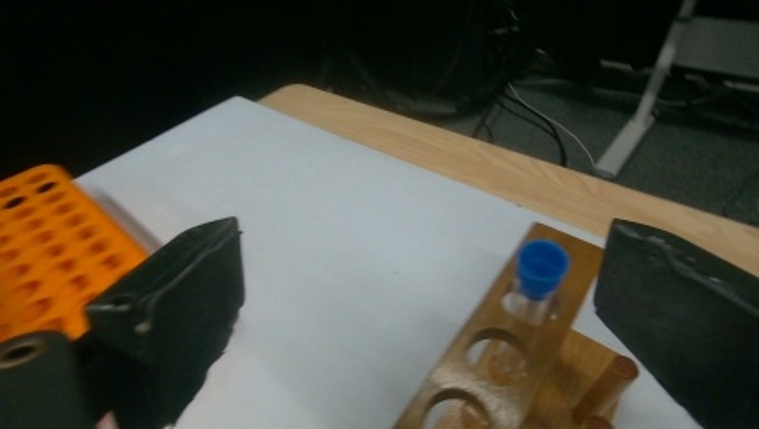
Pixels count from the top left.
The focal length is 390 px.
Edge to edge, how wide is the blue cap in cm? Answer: 1.6 cm.
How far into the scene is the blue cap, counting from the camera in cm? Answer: 13.2 cm.
